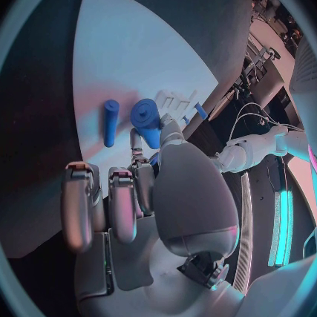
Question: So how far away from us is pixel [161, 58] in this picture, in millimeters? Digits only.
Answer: 88

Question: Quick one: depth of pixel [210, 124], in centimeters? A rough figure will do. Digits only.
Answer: 252

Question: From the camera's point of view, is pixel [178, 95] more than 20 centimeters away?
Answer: no

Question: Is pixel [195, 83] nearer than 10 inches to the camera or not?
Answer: yes

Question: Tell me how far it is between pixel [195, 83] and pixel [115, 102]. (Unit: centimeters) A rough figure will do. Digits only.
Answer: 17

